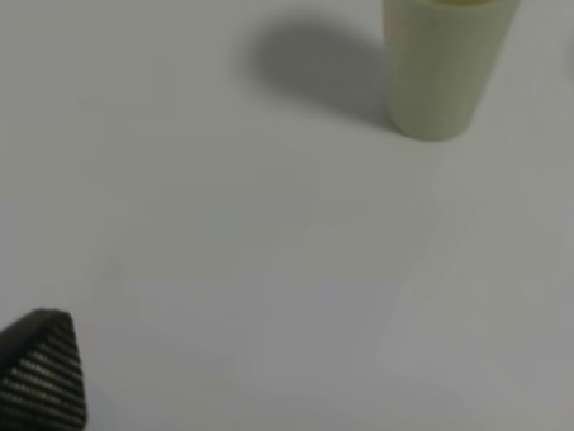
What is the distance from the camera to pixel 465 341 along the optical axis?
12.02 inches

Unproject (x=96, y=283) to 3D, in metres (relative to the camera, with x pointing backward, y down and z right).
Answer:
(-0.326, 0.028, -0.079)

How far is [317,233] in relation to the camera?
338 mm

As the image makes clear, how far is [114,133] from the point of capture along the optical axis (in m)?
0.376

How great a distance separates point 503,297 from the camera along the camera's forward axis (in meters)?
0.317

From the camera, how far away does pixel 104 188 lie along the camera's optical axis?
356 mm

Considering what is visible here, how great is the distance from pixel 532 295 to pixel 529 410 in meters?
0.050

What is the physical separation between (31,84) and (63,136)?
0.042 meters

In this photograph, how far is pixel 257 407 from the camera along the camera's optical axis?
0.292 metres

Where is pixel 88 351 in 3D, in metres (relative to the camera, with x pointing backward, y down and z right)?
(-0.308, 0.053, -0.077)

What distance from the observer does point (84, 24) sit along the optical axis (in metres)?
0.424

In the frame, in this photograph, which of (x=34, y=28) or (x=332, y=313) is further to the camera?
(x=34, y=28)

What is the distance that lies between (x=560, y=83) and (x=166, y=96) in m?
0.202

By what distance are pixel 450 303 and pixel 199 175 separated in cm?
12.9

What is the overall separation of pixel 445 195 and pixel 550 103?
0.083m

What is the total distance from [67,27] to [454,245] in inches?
9.51

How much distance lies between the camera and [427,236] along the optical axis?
0.336 meters

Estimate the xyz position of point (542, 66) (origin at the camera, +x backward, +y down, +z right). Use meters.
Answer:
(-0.396, -0.078, 0.134)

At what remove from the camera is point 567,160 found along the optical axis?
0.359m

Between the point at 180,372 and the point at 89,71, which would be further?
the point at 89,71
